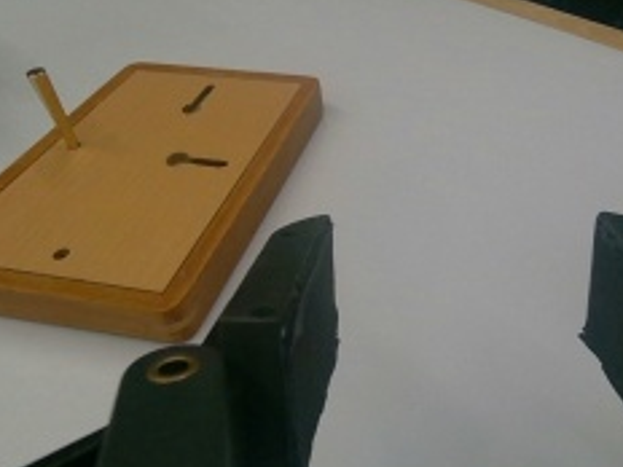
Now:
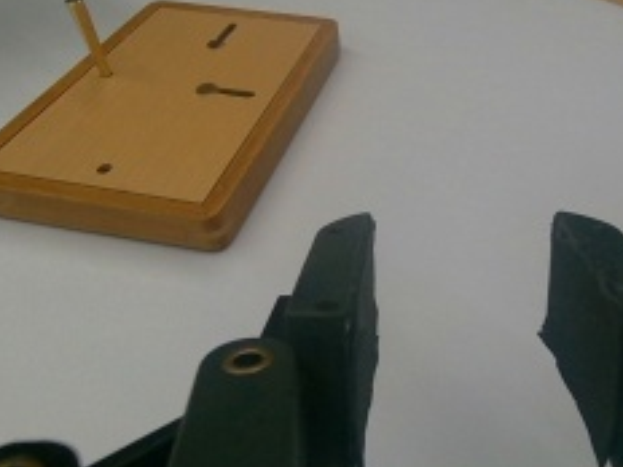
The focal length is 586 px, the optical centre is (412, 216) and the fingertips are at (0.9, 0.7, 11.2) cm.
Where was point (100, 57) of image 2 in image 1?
[67, 129]
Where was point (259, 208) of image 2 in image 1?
[226, 292]
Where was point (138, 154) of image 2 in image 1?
[98, 236]
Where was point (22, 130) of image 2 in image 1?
out of view
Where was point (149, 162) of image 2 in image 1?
[109, 245]
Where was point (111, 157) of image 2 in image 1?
[69, 240]
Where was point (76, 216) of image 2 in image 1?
[29, 307]
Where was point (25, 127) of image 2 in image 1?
out of view
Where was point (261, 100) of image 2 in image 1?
[234, 170]
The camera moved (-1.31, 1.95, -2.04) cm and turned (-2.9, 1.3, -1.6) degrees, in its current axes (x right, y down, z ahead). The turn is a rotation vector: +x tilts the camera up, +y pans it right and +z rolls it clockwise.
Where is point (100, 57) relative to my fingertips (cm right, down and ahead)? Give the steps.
In image 1: (67, 129)
Lens distortion: small
Corrected for the turn = (67, 129) rotated by (2.9, -1.3, 1.6) degrees = (49, 87)
Shift in x = 49 − 100 = -51 px
Pixels from centre = 49 − 412 = -363 px
Depth = (focal length × move right − pixels from centre × move ahead) / shift = (586 × (-1.31) − (-363) × (-2.04)) / (-51) = (-767.66 − 740.52) / (-51) = -1508.18 / (-51) = 29.6 cm
Right of the camera ≈ -15.9 cm
Down from the camera ≈ -8.1 cm
Offset = (right, down, depth) − fingertips = (-15.9, -8.1, 29.6) − (0.9, 0.7, 11.2) = (-16.8, -8.8, 18.4) cm
Between the fingers? no
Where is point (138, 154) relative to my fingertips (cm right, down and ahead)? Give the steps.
In image 1: (98, 236)
Lens distortion: small
Corrected for the turn = (98, 236) rotated by (2.9, -1.3, 1.6) degrees = (81, 197)
Shift in x = 81 − 138 = -57 px
Pixels from centre = 81 − 412 = -331 px
Depth = (focal length × move right − pixels from centre × move ahead) / shift = (586 × (-1.31) − (-331) × (-2.04)) / (-57) = (-767.66 − 675.24) / (-57) = -1442.9 / (-57) = 25.3 cm
Right of the camera = (x − centre x) × depth / focal length = (138 − 412) × 25.3 / 586 = -11.8 cm
Down from the camera = (y − centre y) × depth / focal length = (154 − 216) × 25.3 / 586 = -2.7 cm
Offset = (right, down, depth) − fingertips = (-11.8, -2.7, 25.3) − (0.9, 0.7, 11.2) = (-12.7, -3.4, 14.1) cm
Between the fingers? no
